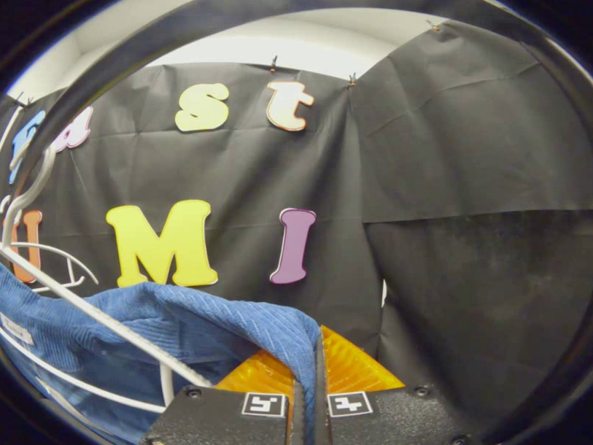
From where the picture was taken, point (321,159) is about 72.1 centimeters away.
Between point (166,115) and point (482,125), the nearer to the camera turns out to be point (482,125).
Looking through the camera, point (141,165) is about 57.0 centimeters away.
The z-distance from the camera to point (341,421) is 4.6 centimeters.
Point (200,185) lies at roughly 62.1 centimeters from the camera.
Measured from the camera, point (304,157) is 71.5 centimeters away.
